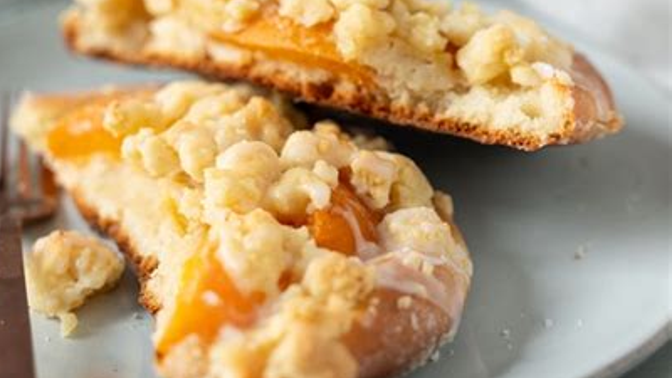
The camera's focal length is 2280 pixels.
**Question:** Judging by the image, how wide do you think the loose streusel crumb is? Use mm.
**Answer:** Approximately 20 mm.

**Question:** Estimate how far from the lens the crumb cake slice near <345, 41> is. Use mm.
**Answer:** Approximately 474 mm.

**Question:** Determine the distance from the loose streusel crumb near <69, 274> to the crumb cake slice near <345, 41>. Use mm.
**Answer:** Approximately 75 mm.

